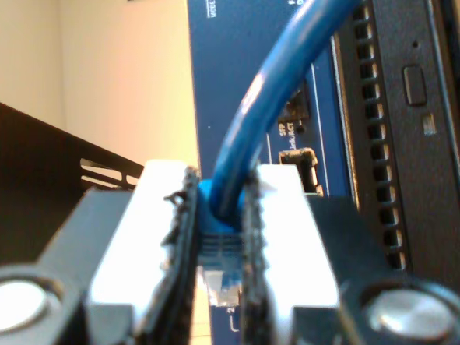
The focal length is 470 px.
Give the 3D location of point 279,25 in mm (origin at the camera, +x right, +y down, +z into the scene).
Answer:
(15, -45, 147)

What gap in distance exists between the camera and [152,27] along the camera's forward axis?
3.193 meters

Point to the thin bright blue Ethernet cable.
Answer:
(248, 137)

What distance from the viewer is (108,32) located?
315.6 centimetres

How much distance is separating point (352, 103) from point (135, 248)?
7.9 centimetres

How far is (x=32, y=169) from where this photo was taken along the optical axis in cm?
32.6

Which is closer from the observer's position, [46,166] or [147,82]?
[46,166]

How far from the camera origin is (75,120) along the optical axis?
2.621 m

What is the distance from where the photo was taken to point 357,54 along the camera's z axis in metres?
0.131

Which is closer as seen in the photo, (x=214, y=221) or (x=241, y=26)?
(x=214, y=221)

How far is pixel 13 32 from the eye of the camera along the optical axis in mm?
2650

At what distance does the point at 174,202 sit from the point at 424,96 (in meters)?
0.075

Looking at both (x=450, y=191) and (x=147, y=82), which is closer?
(x=450, y=191)

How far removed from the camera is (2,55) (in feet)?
8.206

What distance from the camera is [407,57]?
127mm

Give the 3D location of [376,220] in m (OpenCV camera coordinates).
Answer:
(0.038, 0.012, 0.122)

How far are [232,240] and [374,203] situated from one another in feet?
0.139

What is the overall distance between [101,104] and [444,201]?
270.6 cm
